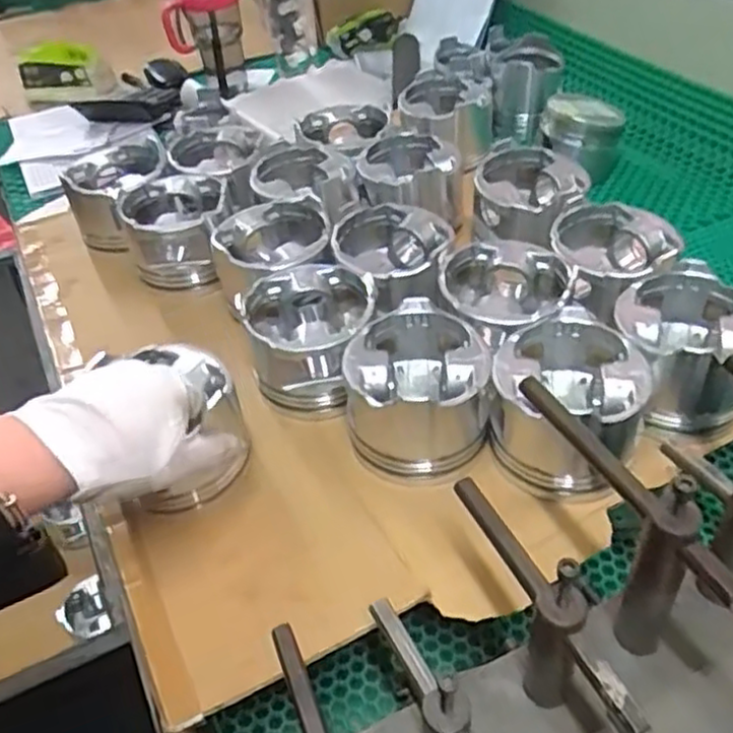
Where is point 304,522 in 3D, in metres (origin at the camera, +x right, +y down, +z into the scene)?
(-0.042, 0.106, 0.501)

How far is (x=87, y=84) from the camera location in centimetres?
125.3

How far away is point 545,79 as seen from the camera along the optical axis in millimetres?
1078

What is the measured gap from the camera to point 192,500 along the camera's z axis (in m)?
0.51

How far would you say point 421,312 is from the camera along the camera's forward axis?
54.1 centimetres

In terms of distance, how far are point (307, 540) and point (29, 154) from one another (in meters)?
0.89

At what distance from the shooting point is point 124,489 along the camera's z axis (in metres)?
0.42

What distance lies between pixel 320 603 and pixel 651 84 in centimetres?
91.6

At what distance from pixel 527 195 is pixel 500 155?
1.87 inches

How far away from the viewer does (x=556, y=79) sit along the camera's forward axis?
107.9 centimetres

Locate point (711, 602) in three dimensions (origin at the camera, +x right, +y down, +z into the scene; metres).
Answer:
(0.197, 0.135, 0.421)

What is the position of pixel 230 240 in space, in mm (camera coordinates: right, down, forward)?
(-120, -112, 652)

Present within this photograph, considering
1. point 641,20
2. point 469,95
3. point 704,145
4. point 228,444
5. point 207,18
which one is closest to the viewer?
point 228,444

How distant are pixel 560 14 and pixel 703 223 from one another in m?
0.67

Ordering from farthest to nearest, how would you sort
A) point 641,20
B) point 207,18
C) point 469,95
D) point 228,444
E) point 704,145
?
point 641,20, point 207,18, point 704,145, point 469,95, point 228,444

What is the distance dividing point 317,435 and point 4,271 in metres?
0.86

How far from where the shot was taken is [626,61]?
3.561 ft

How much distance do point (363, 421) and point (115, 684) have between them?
1.429 feet

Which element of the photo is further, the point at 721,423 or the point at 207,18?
the point at 207,18

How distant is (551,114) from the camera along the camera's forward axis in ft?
3.25

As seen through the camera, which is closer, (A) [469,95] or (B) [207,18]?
(A) [469,95]

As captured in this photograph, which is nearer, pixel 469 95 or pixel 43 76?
pixel 469 95

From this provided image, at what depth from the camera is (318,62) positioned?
4.411 ft
